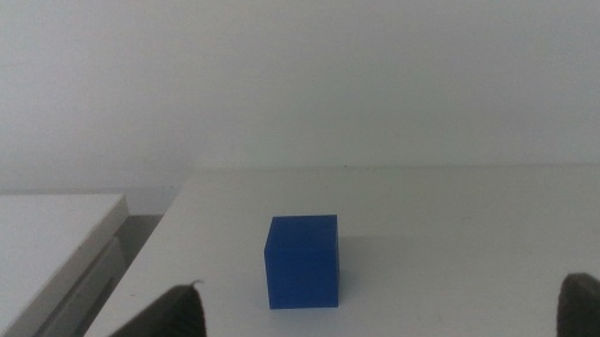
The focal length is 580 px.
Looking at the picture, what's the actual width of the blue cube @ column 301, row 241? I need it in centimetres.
Somewhere near 5.0 centimetres.
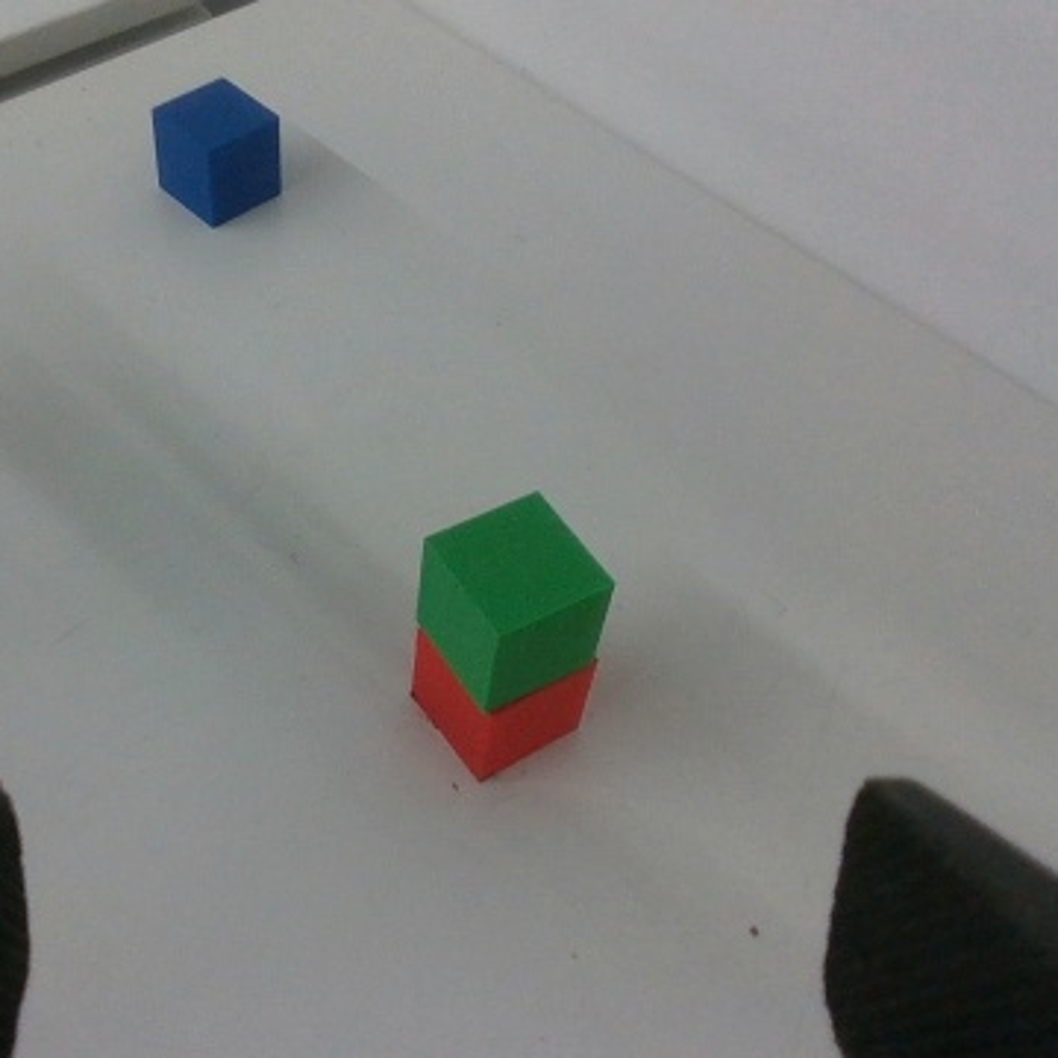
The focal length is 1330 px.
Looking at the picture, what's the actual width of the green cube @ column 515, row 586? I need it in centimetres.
Somewhere near 6.9 centimetres.
